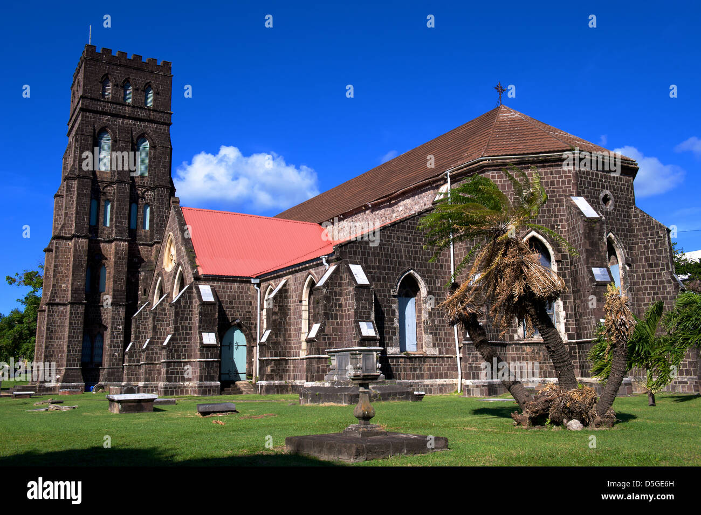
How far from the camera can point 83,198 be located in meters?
38.2

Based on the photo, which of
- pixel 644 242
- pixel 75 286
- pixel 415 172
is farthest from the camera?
pixel 75 286

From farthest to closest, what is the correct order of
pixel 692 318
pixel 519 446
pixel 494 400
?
1. pixel 494 400
2. pixel 692 318
3. pixel 519 446

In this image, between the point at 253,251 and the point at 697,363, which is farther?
the point at 253,251

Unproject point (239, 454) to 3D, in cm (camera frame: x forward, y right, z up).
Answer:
(845, -167, -297)

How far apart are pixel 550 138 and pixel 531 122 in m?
2.47

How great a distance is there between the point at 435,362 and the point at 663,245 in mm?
9315

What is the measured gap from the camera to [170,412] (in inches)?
640

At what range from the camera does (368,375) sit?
14000 mm

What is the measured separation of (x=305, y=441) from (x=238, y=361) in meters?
18.8

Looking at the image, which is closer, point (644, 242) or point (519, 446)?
point (519, 446)

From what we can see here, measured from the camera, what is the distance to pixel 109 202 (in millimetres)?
39438

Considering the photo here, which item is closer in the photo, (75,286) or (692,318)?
(692,318)

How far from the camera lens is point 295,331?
24.4 metres

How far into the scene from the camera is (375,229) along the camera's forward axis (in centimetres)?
2091

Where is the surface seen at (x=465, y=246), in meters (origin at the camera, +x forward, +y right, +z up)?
(21.44, 4.37, 0.41)

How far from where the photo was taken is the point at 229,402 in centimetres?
1927

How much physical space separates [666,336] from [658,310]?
144cm

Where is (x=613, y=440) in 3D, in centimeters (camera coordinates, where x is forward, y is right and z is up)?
(938, 440, -305)

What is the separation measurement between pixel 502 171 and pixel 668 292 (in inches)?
286

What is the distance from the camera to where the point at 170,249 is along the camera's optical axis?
30453 mm

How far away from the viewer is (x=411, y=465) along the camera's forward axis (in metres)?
7.25

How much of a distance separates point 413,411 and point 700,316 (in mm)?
7281
